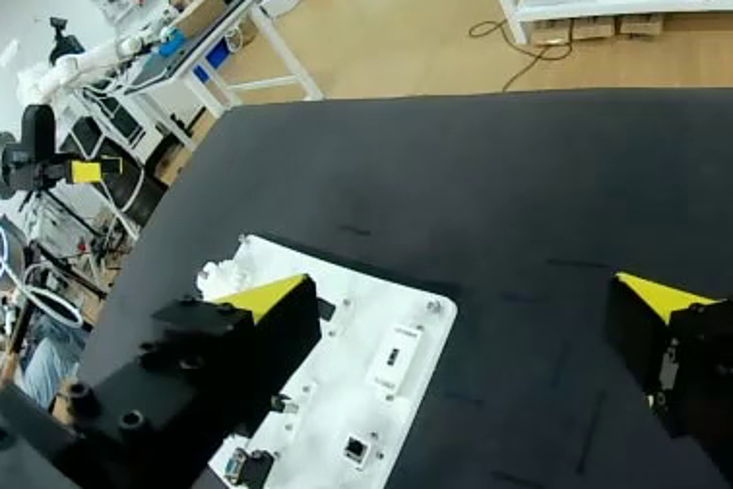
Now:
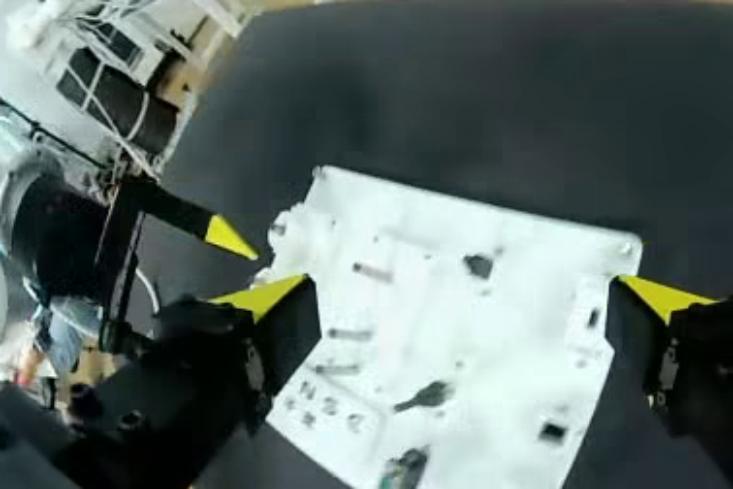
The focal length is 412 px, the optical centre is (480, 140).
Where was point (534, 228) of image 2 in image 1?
[379, 286]
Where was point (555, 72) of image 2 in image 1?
[423, 163]
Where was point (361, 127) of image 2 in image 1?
[283, 206]
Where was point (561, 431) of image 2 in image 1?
[373, 452]
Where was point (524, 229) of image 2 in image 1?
[373, 288]
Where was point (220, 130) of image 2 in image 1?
[189, 204]
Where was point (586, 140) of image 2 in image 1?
[433, 218]
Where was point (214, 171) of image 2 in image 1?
[180, 236]
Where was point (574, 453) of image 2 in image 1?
[388, 476]
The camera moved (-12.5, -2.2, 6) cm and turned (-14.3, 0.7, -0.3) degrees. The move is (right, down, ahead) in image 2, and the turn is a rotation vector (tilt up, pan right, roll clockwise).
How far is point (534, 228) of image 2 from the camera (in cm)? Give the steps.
Same point in image 1: (379, 286)
Lens distortion: too large to triangulate
Estimated depth ~ 27.8 cm
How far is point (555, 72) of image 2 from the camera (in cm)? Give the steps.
Same point in image 1: (423, 163)
Lens distortion: small
Corrected for the turn = (423, 163) rotated by (14.3, -0.7, 0.3) degrees = (417, 59)
Shift in x = 417 - 555 = -138 px
Pixels from centre = 417 - 480 = -63 px
Depth = (focal length * move right - pixels from centre * move ahead) / shift = (412 * (-12.5) - (-63) * 6) / (-138) = (-5150 - (-378)) / (-138) = -4772 / (-138) = 34.6 cm
